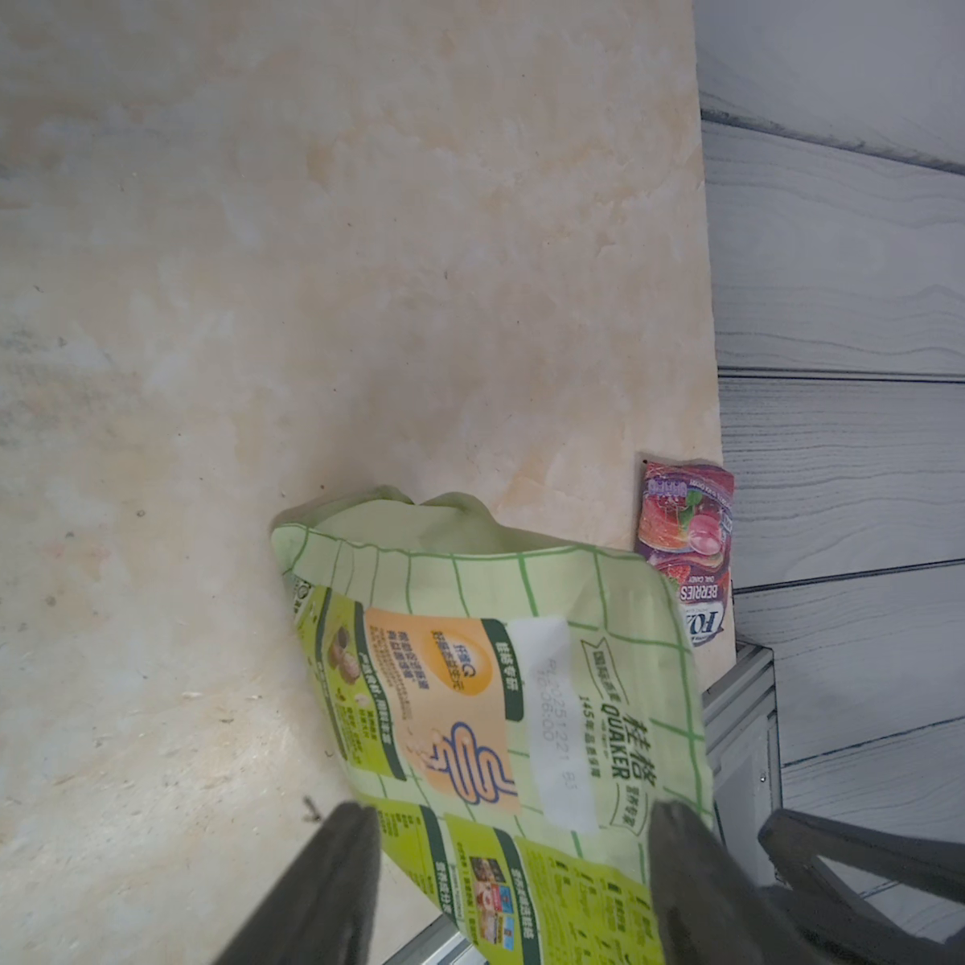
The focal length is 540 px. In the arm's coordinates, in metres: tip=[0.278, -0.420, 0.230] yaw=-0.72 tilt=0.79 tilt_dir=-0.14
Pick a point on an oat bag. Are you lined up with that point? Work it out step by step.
Oat bag: at (497, 648)
Spot straight below the gripper: (209, 600)
Offset right in the image ≈ 0.043 m
Offset up in the image ≈ 0.007 m, after correcting for the viewing angle (in raw pixels, the point is below the landing spot)
Image right, in the arm's axes = (cos(yaw), sin(yaw)) = (cos(-0.72), sin(-0.72)) = (0.752, -0.659)
Image up, in the arm's axes = (-sin(yaw), cos(yaw)) = (0.659, 0.752)
Move = offset right × image right + offset up × image up = 0.043 × (0.752, -0.659) + 0.007 × (0.659, 0.752) = (0.037, -0.023) m
New position = tip + move = (0.278, -0.420) + (0.037, -0.023) = (0.315, -0.443) m
Length of the move = √(0.037² + (-0.023)²) = 0.044 m
Lined up (within 0.02 m)? 0.044 ≥ 0.02, so no
